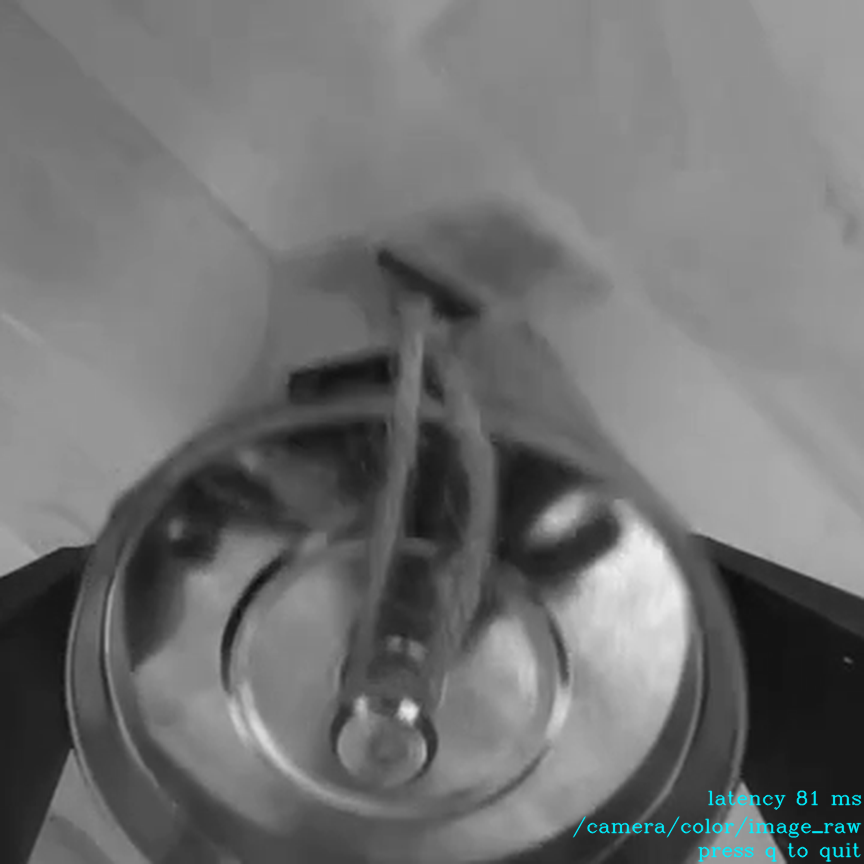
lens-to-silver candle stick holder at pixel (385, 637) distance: 9 cm
